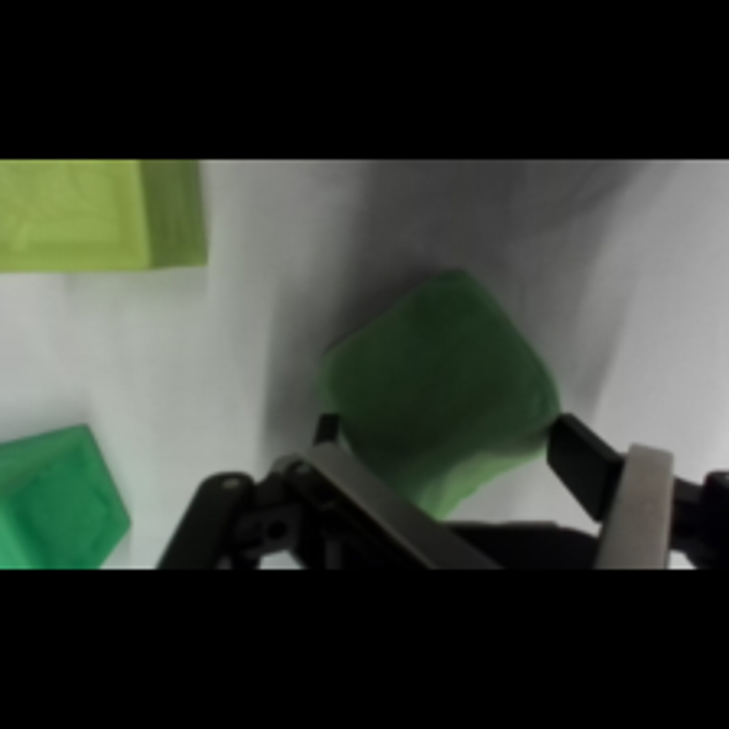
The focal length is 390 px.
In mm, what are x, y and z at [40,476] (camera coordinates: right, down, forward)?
(-120, 40, 145)

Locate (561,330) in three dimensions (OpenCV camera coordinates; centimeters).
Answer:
(8.8, -1.8, 17.7)

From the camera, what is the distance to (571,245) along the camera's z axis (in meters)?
0.168

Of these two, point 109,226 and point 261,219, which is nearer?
point 109,226

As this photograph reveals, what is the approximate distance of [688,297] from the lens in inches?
7.00

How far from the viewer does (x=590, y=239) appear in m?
0.168

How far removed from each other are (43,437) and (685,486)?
0.764 ft

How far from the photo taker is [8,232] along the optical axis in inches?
4.19

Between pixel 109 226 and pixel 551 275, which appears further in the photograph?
pixel 551 275

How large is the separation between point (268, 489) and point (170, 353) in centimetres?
9.2

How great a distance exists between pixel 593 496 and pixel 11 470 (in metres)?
0.200

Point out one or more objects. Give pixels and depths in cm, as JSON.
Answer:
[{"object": "deeper green cube", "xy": [56, 506], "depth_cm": 14.9}, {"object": "green triangle", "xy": [440, 392], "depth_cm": 13.3}, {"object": "yellow-green cube", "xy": [99, 213], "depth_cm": 10.7}]

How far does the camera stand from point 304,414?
179mm

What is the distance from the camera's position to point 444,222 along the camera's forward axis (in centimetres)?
16.1

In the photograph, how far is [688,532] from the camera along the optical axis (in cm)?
10.5

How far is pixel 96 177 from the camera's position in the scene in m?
0.105

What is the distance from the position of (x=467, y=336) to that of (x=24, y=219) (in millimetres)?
133

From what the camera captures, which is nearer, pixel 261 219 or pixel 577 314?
pixel 261 219
